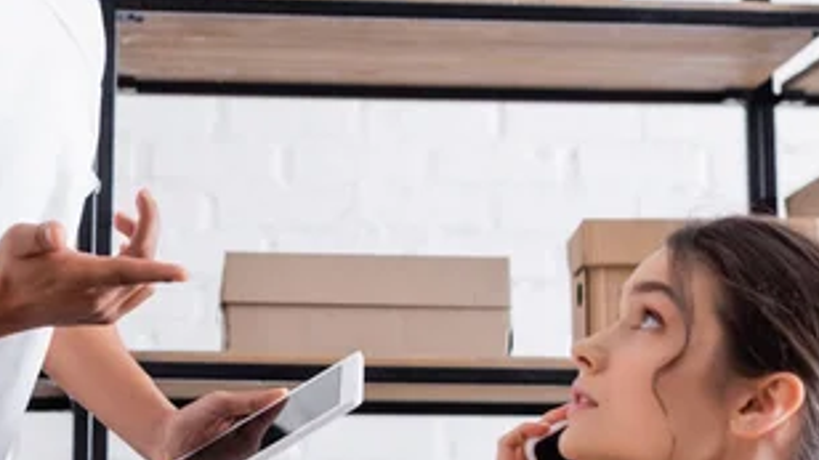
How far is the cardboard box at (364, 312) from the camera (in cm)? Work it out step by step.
Edge pixels: (220, 303), (510, 309)
Real size ≈ 34.6 cm
Size in pixels = √((510 − 220)² + (309 − 303)²) = 290 px
Focal length ≈ 2040 px
Distance from the camera = focal length × real size / size in pixels = 2040 × 34.6 / 290 = 243.4 cm
